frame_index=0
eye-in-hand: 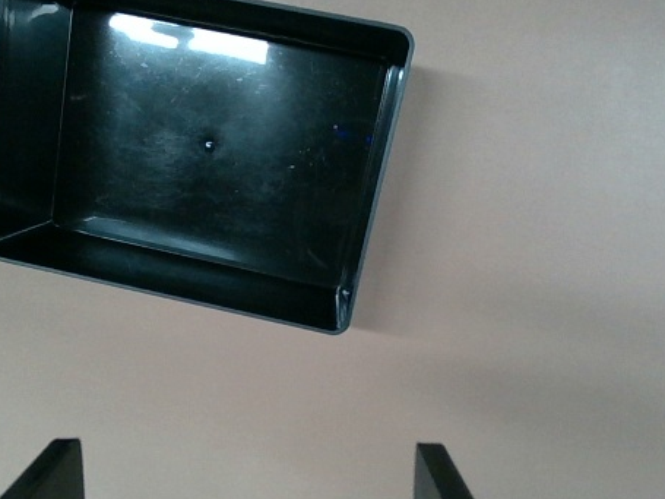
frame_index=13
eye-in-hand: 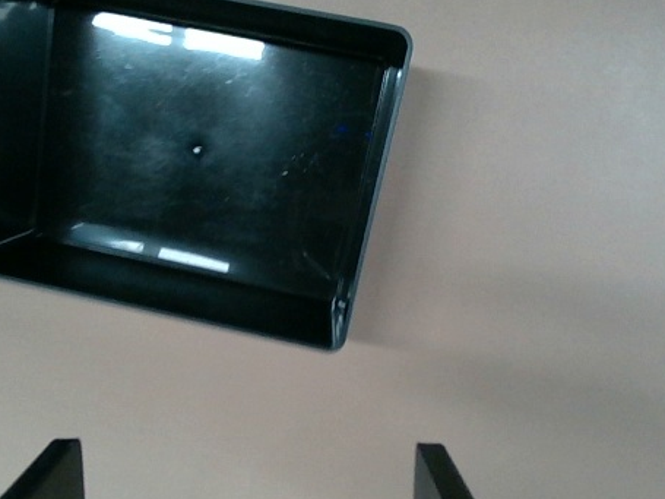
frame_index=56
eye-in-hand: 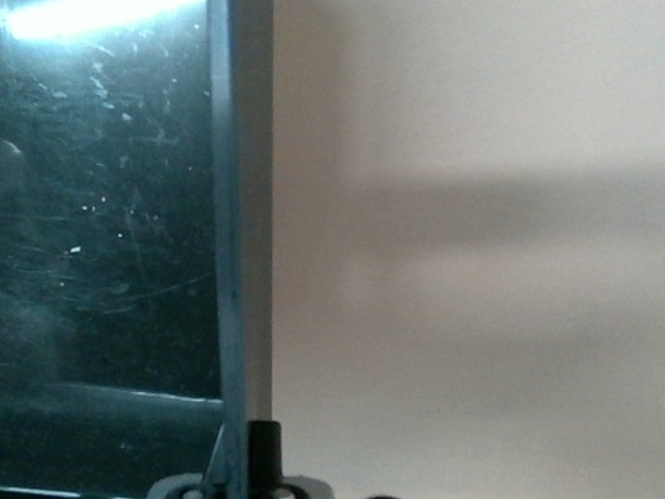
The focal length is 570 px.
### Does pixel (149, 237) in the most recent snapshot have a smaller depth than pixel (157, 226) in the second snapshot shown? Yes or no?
Yes

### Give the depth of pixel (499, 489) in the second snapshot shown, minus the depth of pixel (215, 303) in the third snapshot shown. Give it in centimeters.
36.2

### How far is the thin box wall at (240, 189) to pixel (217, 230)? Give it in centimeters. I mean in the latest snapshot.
0.9

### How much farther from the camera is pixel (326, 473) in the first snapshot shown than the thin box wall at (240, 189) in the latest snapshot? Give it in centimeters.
50.2

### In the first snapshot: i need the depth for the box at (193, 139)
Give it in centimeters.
53.5

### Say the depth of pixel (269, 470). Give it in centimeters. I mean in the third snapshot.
12.8

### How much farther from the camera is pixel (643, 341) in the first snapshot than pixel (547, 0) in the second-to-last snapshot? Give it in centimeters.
8.5

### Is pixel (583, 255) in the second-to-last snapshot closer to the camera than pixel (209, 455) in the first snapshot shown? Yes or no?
Yes

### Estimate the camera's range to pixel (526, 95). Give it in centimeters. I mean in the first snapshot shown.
51.7

